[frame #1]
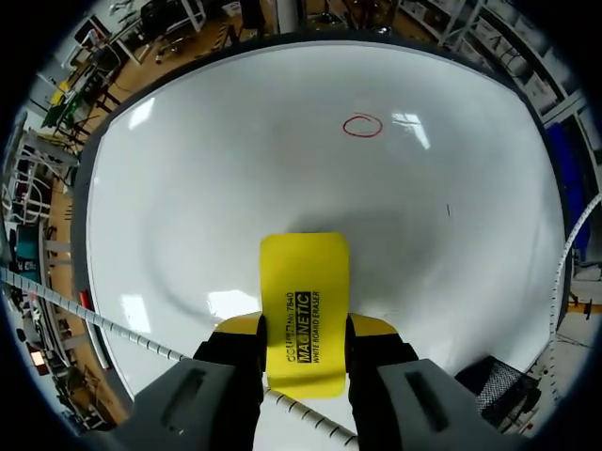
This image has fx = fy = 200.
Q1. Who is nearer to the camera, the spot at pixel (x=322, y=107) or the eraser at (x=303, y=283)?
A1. the eraser at (x=303, y=283)

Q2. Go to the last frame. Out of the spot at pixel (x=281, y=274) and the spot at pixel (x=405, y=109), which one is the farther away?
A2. The spot at pixel (x=405, y=109) is more distant.

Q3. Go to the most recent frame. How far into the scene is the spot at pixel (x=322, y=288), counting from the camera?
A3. Around 4 inches.

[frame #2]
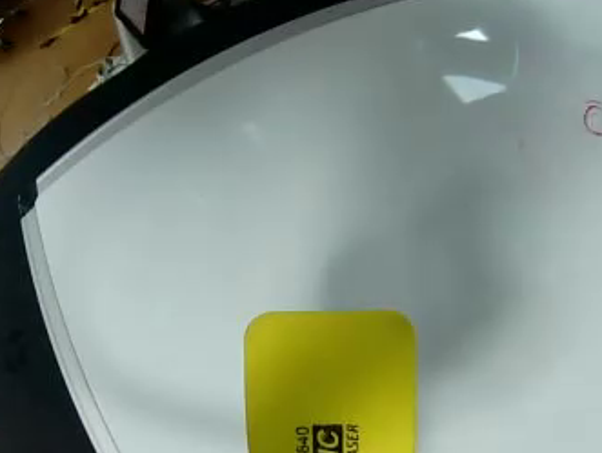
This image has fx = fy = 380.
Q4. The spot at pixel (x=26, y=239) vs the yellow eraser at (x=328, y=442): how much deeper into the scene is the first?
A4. My estimate is 6 inches.

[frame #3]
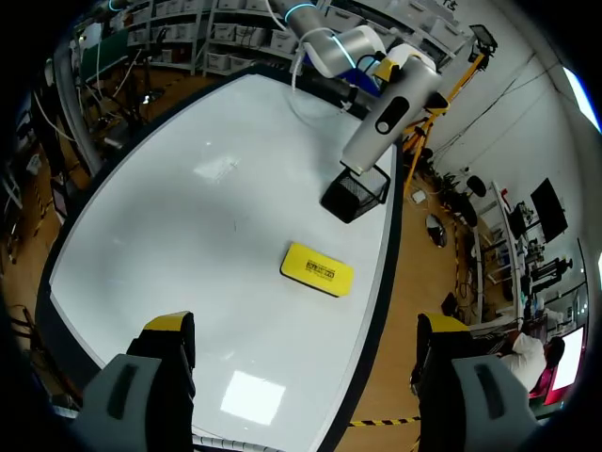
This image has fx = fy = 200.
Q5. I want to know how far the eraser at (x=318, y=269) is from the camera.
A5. The depth is 11 inches.

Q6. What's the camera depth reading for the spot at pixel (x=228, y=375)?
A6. Roughly 8 inches.

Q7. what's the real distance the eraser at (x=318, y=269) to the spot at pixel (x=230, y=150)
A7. Roughly 11 inches.

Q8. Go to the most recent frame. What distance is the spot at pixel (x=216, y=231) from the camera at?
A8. Depth: 11 inches.

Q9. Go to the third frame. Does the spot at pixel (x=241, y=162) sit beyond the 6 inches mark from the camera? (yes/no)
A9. yes

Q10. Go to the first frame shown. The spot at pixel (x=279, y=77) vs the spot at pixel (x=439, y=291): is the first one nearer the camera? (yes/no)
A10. no

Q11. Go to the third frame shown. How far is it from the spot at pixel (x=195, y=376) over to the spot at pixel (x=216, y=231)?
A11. approx 9 inches

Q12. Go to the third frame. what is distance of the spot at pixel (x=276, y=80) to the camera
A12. Approximately 22 inches.

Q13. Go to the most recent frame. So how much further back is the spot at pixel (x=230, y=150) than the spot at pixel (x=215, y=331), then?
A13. Looks like 5 inches.

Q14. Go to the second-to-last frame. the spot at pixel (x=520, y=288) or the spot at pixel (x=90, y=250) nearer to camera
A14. The spot at pixel (x=520, y=288) is the nearer one.

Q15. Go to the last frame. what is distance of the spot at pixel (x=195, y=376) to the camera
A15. Estimated at 7 inches.

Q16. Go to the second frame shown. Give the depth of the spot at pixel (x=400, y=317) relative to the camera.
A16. It's 4 inches away.

